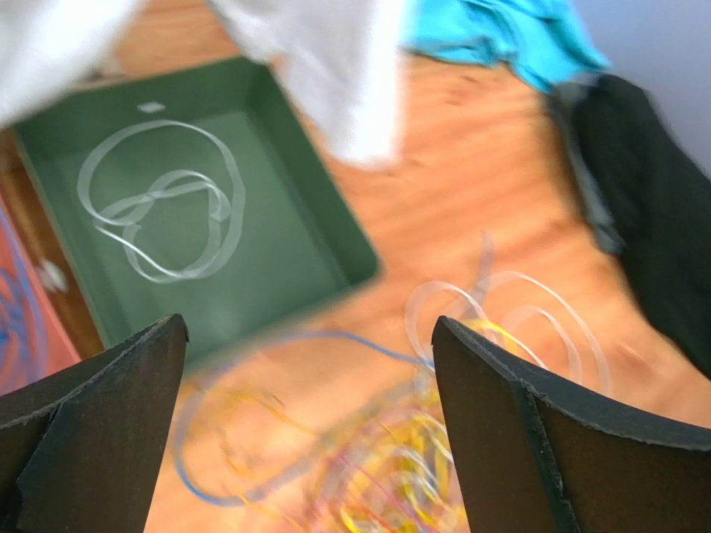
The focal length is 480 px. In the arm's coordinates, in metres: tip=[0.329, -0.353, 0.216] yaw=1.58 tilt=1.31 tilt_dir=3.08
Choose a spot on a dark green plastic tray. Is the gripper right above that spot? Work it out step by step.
Dark green plastic tray: at (302, 261)
Spot straight below the gripper: (230, 415)
Offset right in the picture ≈ 0.046 m
Offset up in the picture ≈ 0.120 m
Picture right, in the arm's axes = (cos(yaw), sin(yaw)) = (cos(1.58), sin(1.58)) = (-0.009, 1.000)
Picture up, in the arm's axes = (-sin(yaw), cos(yaw)) = (-1.000, -0.009)
Move = offset right × picture right + offset up × picture up = 0.046 × (-0.009, 1.000) + 0.120 × (-1.000, -0.009) = (-0.120, 0.045) m
Goal = tip + move = (0.329, -0.353) + (-0.120, 0.045) = (0.209, -0.308) m
Length of the move = √((-0.120)² + 0.045²) = 0.128 m
Lined up (within 0.02 m)? 0.128 ≥ 0.02, so no
